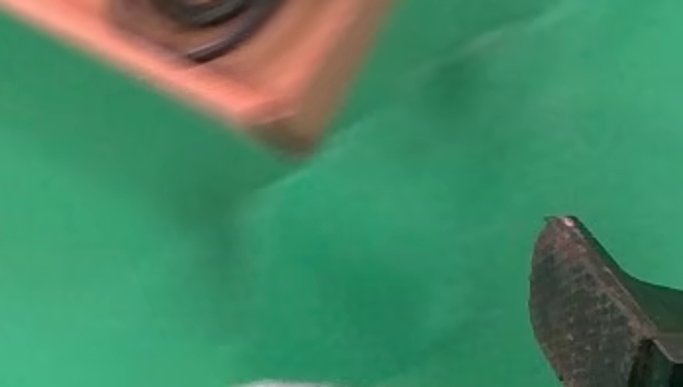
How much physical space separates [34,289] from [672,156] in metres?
0.221

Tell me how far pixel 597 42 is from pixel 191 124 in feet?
0.452

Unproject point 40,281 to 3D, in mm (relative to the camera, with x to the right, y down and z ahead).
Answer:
(-114, 33, 309)

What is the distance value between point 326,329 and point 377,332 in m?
0.017

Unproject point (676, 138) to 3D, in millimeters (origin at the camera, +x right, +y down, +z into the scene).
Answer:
(99, -17, 276)

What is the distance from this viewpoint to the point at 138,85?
1.029 ft

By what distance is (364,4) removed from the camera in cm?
27.6

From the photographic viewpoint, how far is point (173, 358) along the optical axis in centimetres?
29.4

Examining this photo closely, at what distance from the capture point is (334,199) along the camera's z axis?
29.3 cm

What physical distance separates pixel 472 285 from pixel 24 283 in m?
0.163

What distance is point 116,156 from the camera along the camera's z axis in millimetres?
311

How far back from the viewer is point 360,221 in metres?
0.290

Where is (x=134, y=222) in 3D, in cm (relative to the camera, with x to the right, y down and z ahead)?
(-7.6, 1.1, 30.5)

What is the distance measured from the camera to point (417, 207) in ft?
0.943

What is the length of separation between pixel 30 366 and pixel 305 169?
0.126 m

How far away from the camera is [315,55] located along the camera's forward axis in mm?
265

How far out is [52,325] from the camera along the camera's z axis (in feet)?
1.001

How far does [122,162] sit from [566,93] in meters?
0.154
